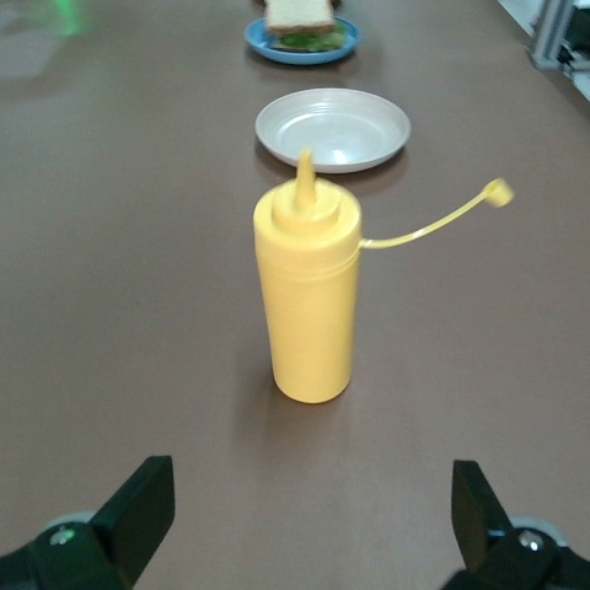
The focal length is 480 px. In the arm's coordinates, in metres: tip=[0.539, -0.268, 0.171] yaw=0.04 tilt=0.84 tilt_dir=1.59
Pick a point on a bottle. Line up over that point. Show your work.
Bottle: at (309, 218)
Spot straight below the gripper: (326, 576)
Offset right in the image ≈ -0.008 m
Offset up in the image ≈ 0.137 m
Image right, in the arm's axes = (cos(yaw), sin(yaw)) = (cos(0.04), sin(0.04)) = (0.999, 0.040)
Image up, in the arm's axes = (-sin(yaw), cos(yaw)) = (-0.040, 0.999)
Move = offset right × image right + offset up × image up = -0.008 × (0.999, 0.040) + 0.137 × (-0.040, 0.999) = (-0.013, 0.137) m
Target = tip + move = (0.539, -0.268) + (-0.013, 0.137) = (0.526, -0.131) m
Length of the move = √((-0.013)² + 0.137²) = 0.138 m
Already lined up (within 0.02 m)? 0.138 ≥ 0.02, so no
